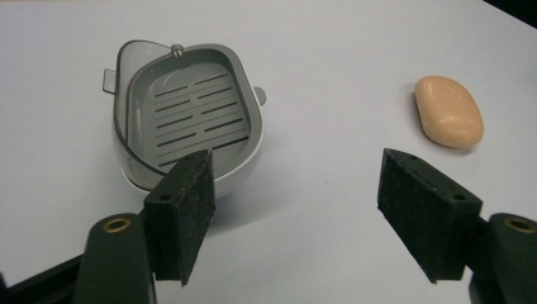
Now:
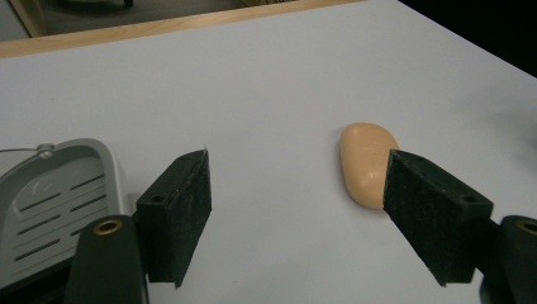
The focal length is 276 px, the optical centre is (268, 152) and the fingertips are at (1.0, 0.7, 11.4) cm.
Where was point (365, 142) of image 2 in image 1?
[441, 90]
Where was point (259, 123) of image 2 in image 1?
[337, 68]
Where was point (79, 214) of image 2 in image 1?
[205, 100]
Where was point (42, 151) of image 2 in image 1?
[175, 50]
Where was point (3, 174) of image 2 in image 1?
[143, 65]
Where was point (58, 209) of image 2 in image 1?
[187, 96]
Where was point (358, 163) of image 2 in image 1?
[435, 105]
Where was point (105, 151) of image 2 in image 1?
[234, 56]
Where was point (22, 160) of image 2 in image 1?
[160, 55]
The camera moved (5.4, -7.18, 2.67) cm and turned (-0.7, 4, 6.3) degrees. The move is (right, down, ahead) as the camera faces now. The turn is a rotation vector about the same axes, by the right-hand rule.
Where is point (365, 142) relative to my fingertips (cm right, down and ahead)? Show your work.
Same point in image 1: (441, 90)
Lens distortion: small
Corrected for the turn = (441, 90) rotated by (0.7, -4, -6.3) degrees = (408, 72)
Shift in y = 72 - 142 = -70 px
Pixels from centre = 72 - 152 = -80 px
Depth = (focal length * move down - pixels from centre * move ahead) / shift = (276 * (-7.18) - (-80) * 2.67) / (-70) = (-1981.68 - (-213.6)) / (-70) = -1768.08 / (-70) = 25.3 cm
Right of the camera = (x - centre x) * depth / focal length = (365 - 268) * 25.3 / 276 = 8.9 cm
Down from the camera = (y - centre y) * depth / focal length = (142 - 152) * 25.3 / 276 = -0.9 cm
From the fingertips = (right, down, depth) - fingertips = (8.9, -0.9, 25.3) - (1.0, 0.7, 11.4) = (7.9, -1.6, 13.9) cm
Between the fingers? no
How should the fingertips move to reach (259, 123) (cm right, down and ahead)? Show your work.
Same point in image 1: (337, 68)
Lens distortion: small
Corrected for the turn = (337, 68) rotated by (0.7, -4, -6.3) degrees = (307, 60)
Shift in y = 60 - 123 = -63 px
Pixels from centre = 60 - 152 = -92 px
Depth = (focal length * move down - pixels from centre * move ahead) / shift = (276 * (-7.18) - (-92) * 2.67) / (-63) = (-1981.68 - (-245.64)) / (-63) = -1736.04 / (-63) = 27.6 cm
Right of the camera = (x - centre x) * depth / focal length = (259 - 268) * 27.6 / 276 = -0.9 cm
Down from the camera = (y - centre y) * depth / focal length = (123 - 152) * 27.6 / 276 = -2.9 cm
From the fingertips = (right, down, depth) - fingertips = (-0.9, -2.9, 27.6) - (1.0, 0.7, 11.4) = (-1.9, -3.6, 16.2) cm
Between the fingers? no
